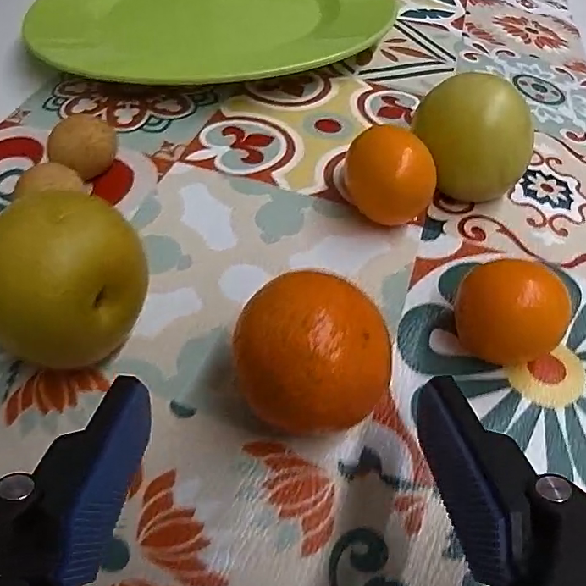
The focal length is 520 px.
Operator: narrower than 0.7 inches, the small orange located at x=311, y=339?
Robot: no
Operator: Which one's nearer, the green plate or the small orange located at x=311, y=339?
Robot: the small orange
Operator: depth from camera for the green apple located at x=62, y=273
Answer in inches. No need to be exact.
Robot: about 5 inches
